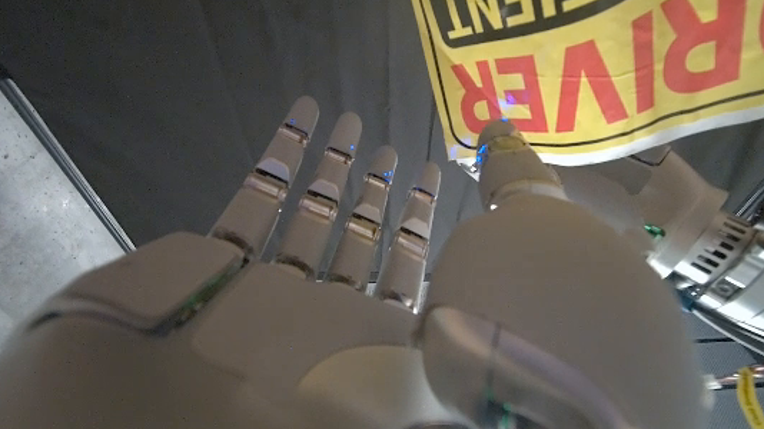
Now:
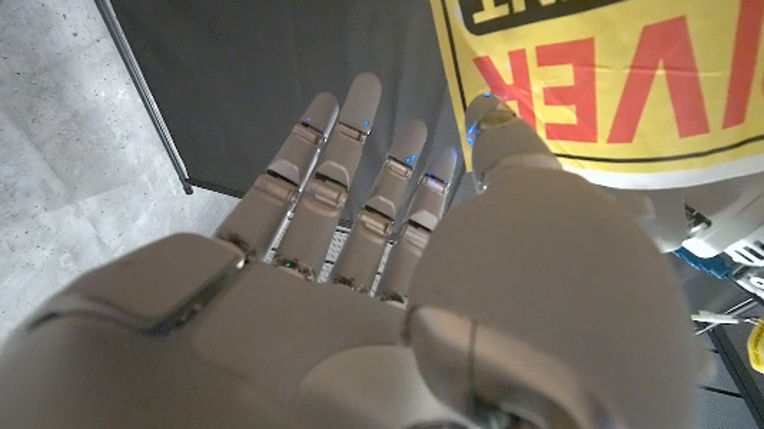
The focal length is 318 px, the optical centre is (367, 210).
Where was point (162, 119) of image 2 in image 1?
[113, 218]
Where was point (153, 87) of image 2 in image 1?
[101, 191]
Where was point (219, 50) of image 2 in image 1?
[162, 139]
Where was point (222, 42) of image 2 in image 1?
[164, 130]
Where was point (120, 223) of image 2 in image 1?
hidden
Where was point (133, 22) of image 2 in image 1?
[68, 131]
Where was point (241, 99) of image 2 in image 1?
[193, 180]
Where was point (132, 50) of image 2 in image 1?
[71, 158]
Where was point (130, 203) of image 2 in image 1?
hidden
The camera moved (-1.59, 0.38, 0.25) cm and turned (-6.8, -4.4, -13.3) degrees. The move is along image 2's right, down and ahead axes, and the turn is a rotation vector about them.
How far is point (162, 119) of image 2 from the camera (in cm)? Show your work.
Same point in image 1: (113, 218)
Lens distortion: small
Corrected for the turn = (113, 218) rotated by (6.8, 4.4, 13.3) degrees = (156, 127)
Shift in y = 127 - 119 = 8 px, too small to triangulate
Estimated depth ~ 81.2 cm
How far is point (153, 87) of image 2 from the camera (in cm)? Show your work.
Same point in image 1: (101, 191)
Lens distortion: small, but non-square pixels can throw off triangulation
Estimated depth ~ 74.6 cm
